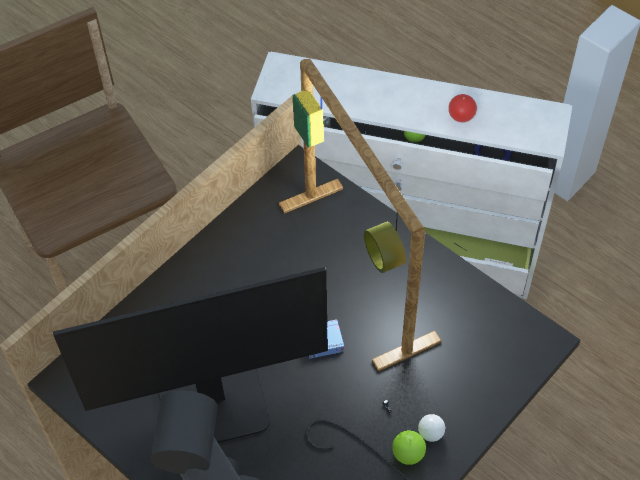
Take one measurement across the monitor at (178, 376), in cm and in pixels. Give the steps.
Physical size ≈ 51.0 cm
Edge pixels: (81, 400), (327, 341)
Apparent size = √((327 - 81)² + (400 - 341)²) = 253 px
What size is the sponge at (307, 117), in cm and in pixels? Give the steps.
Physical size ≈ 12.1 cm
Edge pixels: (306, 91), (309, 146)
Apparent size = √((309 - 306)² + (146 - 91)²) = 55 px
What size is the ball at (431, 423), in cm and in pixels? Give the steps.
Physical size ≈ 5.6 cm
Edge pixels: (431, 414), (431, 441)
Apparent size = 441 - 414 = 27 px
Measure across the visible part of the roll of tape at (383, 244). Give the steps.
Physical size ≈ 9.2 cm
Edge pixels: (376, 226), (393, 268)
Apparent size = √((393 - 376)² + (268 - 226)²) = 45 px
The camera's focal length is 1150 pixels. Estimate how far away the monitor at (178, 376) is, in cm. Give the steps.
Distance from the camera = focal length × physical size / apparent size = 1150 × 51.0 / 253 = 231.8 cm
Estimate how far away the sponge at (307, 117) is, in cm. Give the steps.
Distance from the camera = focal length × physical size / apparent size = 1150 × 12.1 / 55 = 253.0 cm
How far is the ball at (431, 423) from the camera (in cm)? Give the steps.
Distance from the camera = focal length × physical size / apparent size = 1150 × 5.6 / 27 = 238.5 cm
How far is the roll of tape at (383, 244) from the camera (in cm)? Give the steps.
Distance from the camera = focal length × physical size / apparent size = 1150 × 9.2 / 45 = 235.1 cm
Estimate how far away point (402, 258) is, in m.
2.300
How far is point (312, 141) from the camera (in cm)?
250.5
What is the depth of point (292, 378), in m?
2.535
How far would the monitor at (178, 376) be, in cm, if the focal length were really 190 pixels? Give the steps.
Distance from the camera = focal length × physical size / apparent size = 190 × 51.0 / 253 = 38.3 cm
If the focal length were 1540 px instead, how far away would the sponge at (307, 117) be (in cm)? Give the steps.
Distance from the camera = focal length × physical size / apparent size = 1540 × 12.1 / 55 = 338.8 cm
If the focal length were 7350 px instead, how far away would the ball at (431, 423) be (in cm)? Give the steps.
Distance from the camera = focal length × physical size / apparent size = 7350 × 5.6 / 27 = 1524.4 cm
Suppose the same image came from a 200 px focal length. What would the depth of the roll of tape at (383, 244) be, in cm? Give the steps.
Distance from the camera = focal length × physical size / apparent size = 200 × 9.2 / 45 = 40.9 cm
